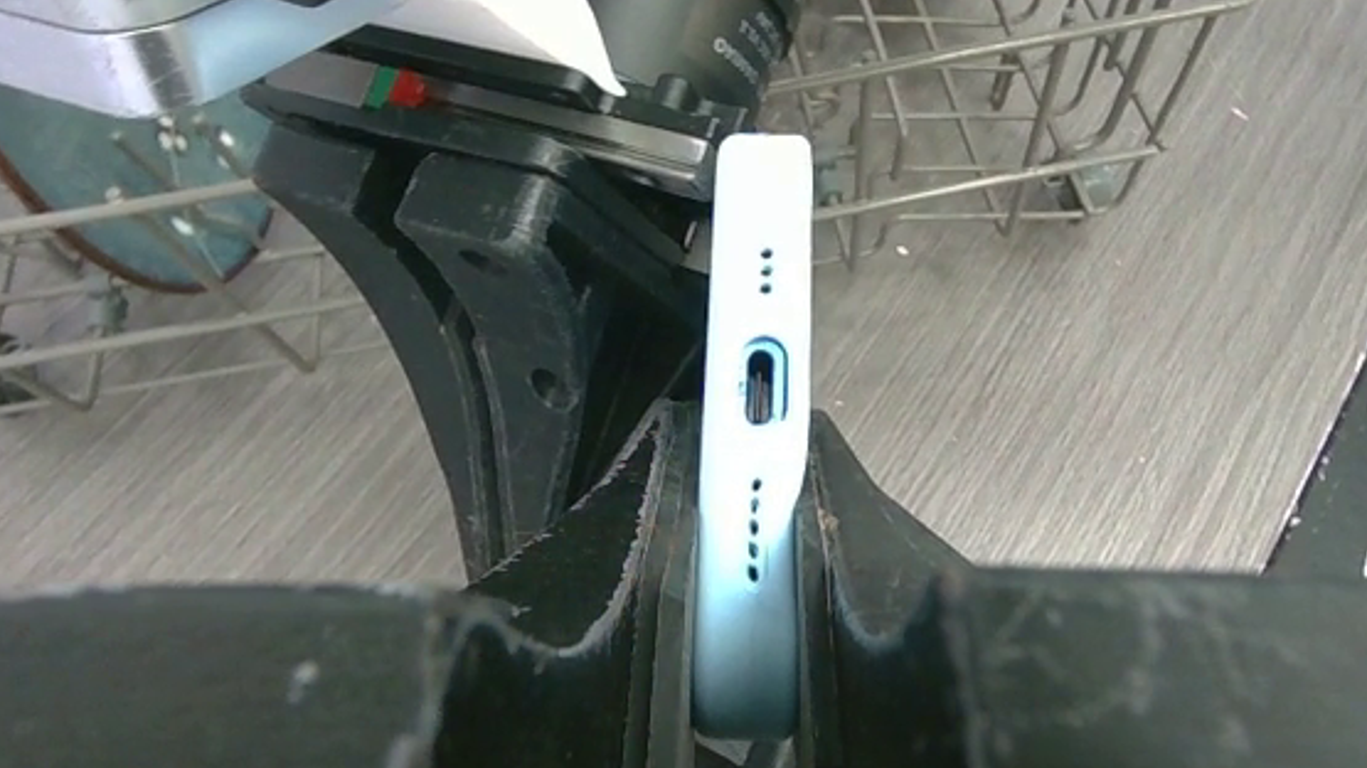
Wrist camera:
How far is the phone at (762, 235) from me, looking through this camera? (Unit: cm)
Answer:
11.4 cm from the camera.
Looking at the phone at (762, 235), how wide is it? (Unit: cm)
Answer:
Just about 1.1 cm.
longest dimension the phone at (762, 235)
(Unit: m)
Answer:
About 0.069 m.
